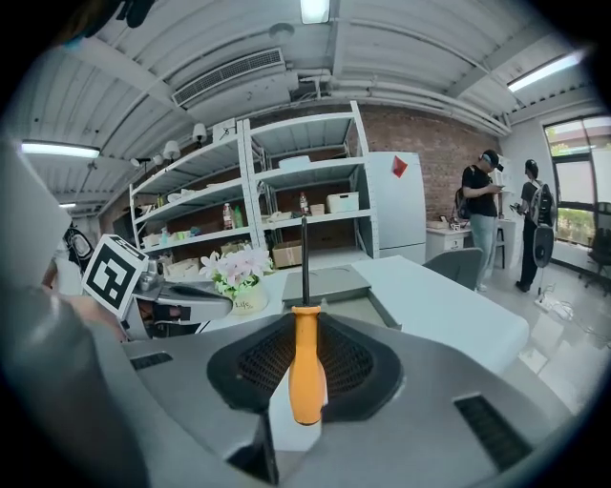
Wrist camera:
(1) Say the depth of pixel x=390, y=158. Round it. Don't use digits.
Solution: one hundred three centimetres
(2) Okay, pixel x=374, y=232 versus pixel x=348, y=274: which one's closer to the camera?
Solution: pixel x=348, y=274
(3) Where in the image can you see an orange handle? Answer "n/a" if you can't see it.
Solution: x=305, y=368
